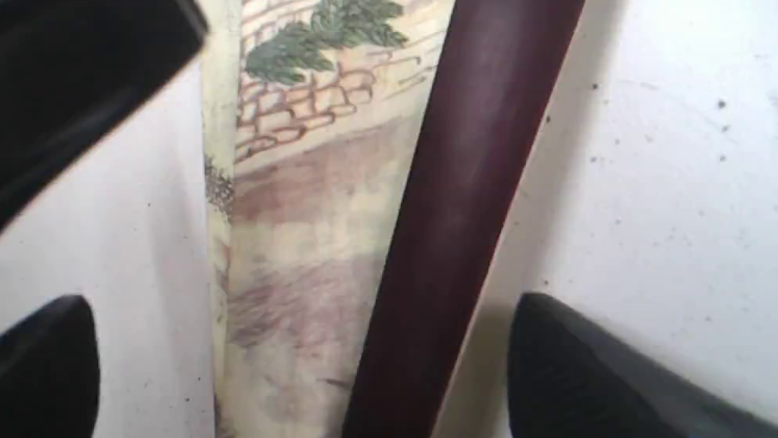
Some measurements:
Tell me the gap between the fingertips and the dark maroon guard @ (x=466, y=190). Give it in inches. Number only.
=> 1.7
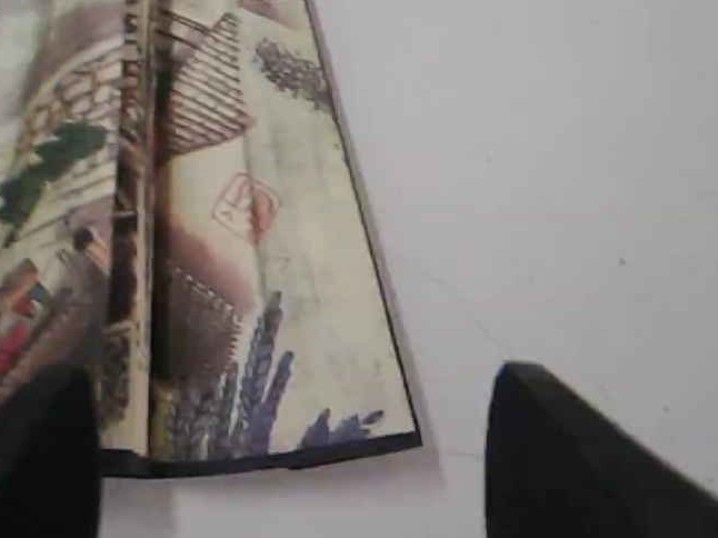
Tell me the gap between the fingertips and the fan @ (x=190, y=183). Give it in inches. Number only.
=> 5.5
